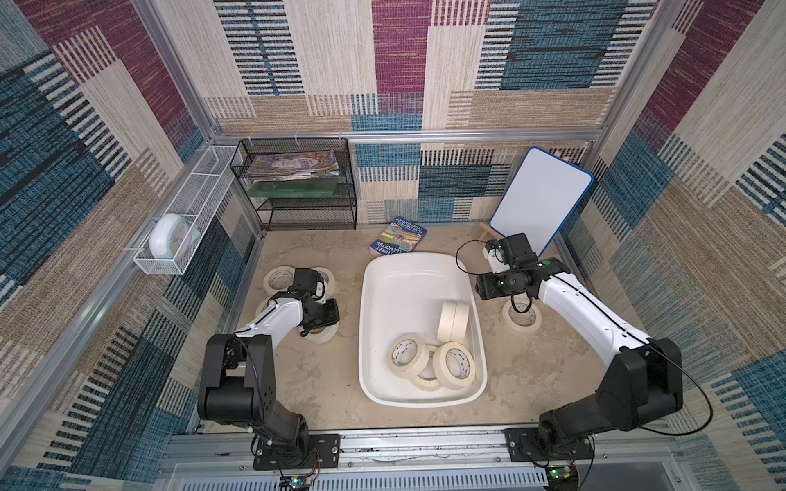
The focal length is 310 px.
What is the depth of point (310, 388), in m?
0.848
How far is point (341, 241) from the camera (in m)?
1.193
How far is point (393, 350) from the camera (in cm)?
87.2
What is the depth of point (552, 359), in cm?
89.6
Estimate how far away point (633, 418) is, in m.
0.433
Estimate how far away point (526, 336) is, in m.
0.938
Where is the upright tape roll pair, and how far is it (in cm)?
(452, 326), 84.8 cm
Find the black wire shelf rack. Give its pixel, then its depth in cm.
(320, 196), 95.3 cm
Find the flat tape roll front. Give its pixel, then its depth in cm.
(423, 383), 81.9 cm
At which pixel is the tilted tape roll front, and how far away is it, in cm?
(454, 366), 87.5 cm
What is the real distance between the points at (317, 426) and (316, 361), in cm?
17.2
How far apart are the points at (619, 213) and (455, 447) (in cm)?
81.2
